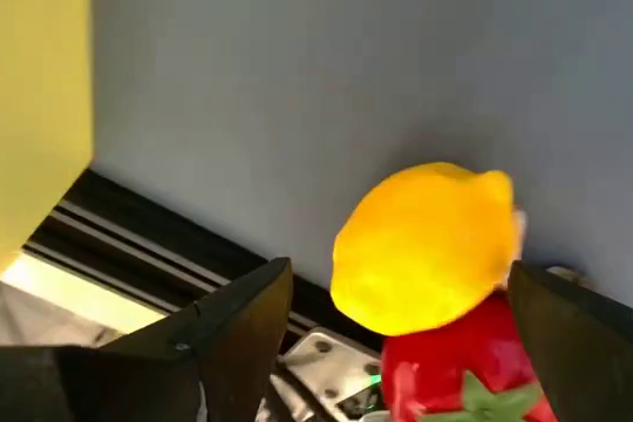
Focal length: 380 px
Question: can u tell if the fruit at column 430, row 359 is left or right of gripper
A: left
B: right
Answer: B

Question: What's the approach distance from the fingertips to the fruit at column 430, row 359 in mm?
Answer: 14 mm.

Question: alignment move for the yellow lemon in mm?
Answer: Right: 7 mm, up: 9 mm.

Question: In this picture, how far from the camera is the yellow lemon?
A: 240 mm
B: 523 mm
C: 111 mm
Answer: C

